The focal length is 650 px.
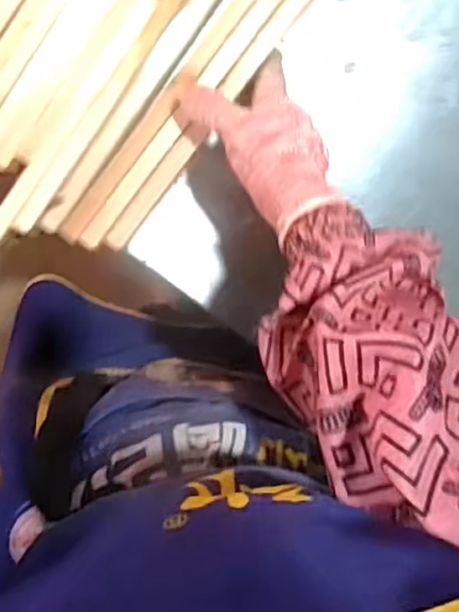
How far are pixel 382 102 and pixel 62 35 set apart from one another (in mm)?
276

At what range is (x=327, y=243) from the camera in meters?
0.39

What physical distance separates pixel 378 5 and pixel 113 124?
25.3 centimetres

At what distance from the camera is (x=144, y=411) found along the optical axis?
487 mm

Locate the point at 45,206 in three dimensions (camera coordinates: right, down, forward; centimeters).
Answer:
(-14.2, -7.8, 49.0)

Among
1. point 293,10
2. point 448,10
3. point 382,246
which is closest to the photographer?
point 382,246

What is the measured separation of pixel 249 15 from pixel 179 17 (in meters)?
0.05

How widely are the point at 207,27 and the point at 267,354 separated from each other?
25.6 cm

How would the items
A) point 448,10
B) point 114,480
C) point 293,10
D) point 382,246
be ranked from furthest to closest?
point 448,10
point 293,10
point 114,480
point 382,246

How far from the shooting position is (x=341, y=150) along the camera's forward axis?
56.6 cm

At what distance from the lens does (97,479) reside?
44.3cm

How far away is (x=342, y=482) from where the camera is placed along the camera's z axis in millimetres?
351

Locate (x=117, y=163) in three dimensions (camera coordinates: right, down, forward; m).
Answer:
(-0.088, -0.112, 0.496)

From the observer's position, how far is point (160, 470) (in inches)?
17.33

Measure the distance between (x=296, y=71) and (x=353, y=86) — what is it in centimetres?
5.2

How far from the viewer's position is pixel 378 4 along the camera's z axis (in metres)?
0.54

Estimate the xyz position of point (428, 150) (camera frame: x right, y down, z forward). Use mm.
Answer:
(176, -140, 580)

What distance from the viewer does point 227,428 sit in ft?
1.50

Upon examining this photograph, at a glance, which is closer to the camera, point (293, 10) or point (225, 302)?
point (293, 10)

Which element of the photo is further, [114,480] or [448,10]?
[448,10]

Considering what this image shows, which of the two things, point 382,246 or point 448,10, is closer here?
point 382,246

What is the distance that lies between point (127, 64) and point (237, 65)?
0.09 metres

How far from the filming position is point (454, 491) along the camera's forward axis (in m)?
0.30
